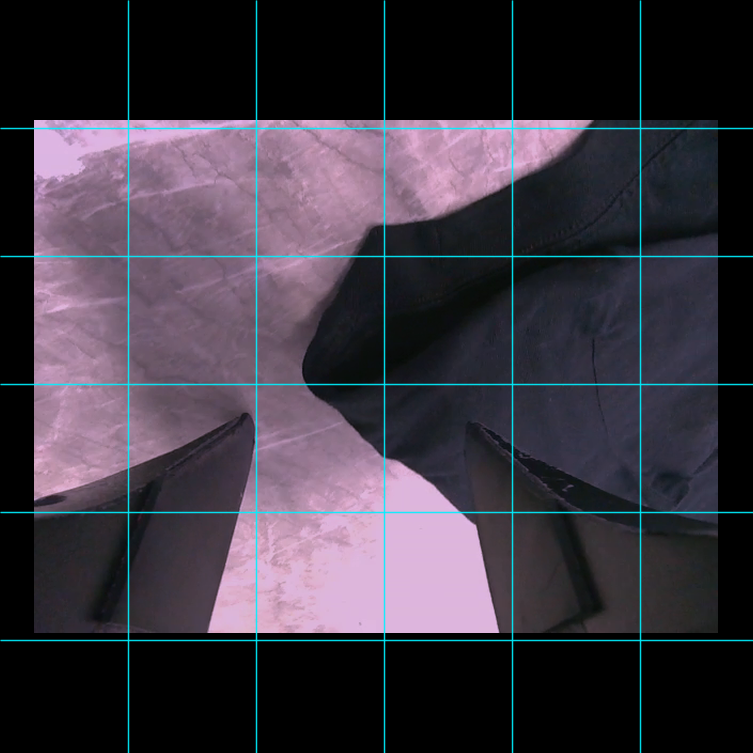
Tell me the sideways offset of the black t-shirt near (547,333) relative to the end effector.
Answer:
0.076m to the right
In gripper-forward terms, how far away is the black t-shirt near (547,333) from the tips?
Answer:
0.042m
